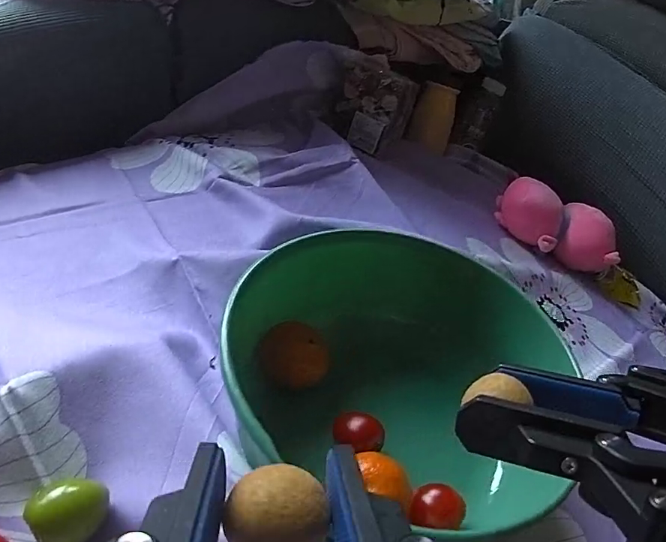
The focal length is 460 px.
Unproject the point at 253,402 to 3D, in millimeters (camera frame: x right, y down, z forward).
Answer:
(-45, 74, 249)

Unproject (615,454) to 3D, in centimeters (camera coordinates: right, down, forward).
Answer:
(7.3, 4.2, 9.3)

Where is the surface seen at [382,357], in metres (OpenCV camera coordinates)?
(0.035, 0.058, 0.310)

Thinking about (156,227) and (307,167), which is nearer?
(156,227)

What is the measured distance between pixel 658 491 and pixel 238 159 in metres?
0.468

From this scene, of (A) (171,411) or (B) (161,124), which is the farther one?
(B) (161,124)

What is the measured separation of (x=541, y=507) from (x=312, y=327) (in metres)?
0.169

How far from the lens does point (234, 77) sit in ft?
1.797

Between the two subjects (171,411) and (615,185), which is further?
(615,185)

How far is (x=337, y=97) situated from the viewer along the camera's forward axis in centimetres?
62.0

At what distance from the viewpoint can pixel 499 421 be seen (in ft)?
0.397

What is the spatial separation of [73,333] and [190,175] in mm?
243

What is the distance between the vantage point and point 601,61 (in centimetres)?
68.7

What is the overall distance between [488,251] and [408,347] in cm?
24.3

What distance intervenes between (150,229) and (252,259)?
3.86 inches

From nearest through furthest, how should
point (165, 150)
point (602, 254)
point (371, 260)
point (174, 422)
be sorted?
point (174, 422) < point (371, 260) < point (165, 150) < point (602, 254)

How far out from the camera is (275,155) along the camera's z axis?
0.491 metres

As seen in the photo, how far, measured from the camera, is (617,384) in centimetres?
14.4

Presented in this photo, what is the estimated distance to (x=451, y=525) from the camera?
0.204 meters

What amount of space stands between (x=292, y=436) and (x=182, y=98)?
47.9 centimetres

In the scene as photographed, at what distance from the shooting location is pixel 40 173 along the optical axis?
1.350 feet

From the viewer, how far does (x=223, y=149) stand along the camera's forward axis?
492mm

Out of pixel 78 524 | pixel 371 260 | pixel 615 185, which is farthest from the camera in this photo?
pixel 615 185
